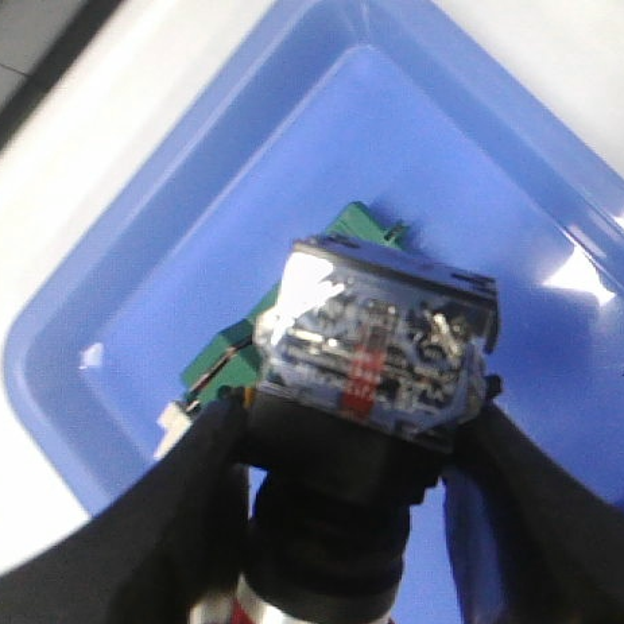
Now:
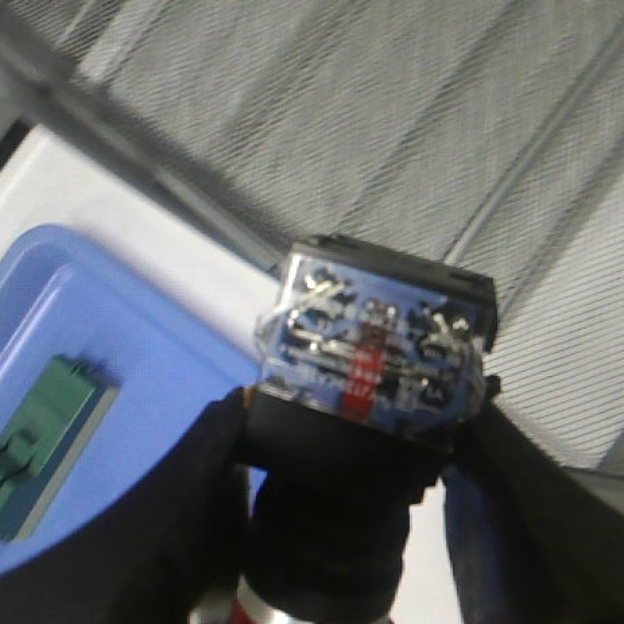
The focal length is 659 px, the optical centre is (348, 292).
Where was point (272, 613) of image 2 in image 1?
moved
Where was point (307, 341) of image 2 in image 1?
moved
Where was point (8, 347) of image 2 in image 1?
[249, 157]
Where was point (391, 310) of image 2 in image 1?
moved
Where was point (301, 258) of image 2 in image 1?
moved
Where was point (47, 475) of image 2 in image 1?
hidden
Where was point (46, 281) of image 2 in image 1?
[327, 59]
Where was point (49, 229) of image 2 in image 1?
out of view
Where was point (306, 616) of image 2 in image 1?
moved
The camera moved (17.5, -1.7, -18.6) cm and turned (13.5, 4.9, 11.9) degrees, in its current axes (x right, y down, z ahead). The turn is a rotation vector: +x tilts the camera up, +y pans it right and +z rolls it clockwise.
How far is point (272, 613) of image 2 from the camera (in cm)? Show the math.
Same point in image 1: it moved, so can't triangulate
Estimated depth: about 10.7 cm
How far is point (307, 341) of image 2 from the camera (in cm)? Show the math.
Same point in image 1: it moved, so can't triangulate
Estimated depth: about 10.6 cm
